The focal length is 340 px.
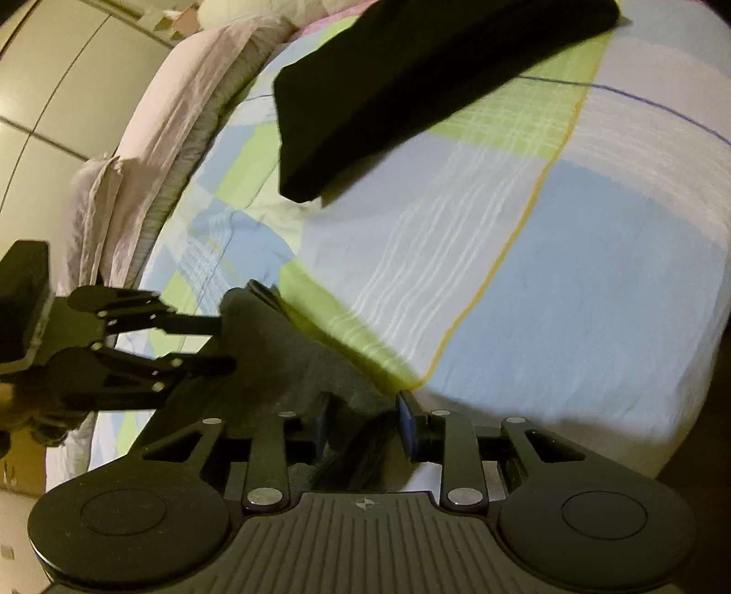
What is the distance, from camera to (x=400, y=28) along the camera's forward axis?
257 millimetres

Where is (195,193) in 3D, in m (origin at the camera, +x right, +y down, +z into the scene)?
(-0.334, -0.252, 0.622)

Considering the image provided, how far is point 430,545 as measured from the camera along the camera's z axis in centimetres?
4.4

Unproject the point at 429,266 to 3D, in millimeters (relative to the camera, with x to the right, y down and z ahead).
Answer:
(49, -32, 221)

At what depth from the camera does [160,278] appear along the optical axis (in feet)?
2.003

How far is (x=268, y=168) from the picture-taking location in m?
0.439

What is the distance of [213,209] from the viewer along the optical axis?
1.714 ft

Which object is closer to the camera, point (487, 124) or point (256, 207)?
point (487, 124)

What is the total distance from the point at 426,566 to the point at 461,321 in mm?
168

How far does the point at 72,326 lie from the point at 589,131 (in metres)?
0.406

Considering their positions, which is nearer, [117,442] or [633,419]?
[633,419]

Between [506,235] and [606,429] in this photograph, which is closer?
[606,429]

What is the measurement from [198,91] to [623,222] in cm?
80.0

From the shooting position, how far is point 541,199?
6.97 inches

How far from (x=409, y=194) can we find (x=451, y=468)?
223 millimetres

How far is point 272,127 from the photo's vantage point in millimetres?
478

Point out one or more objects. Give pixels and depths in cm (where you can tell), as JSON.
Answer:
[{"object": "pale pink quilt", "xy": [151, 151], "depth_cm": 60.4}, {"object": "white wardrobe", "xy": [46, 69]}]

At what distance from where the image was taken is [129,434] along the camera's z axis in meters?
0.555
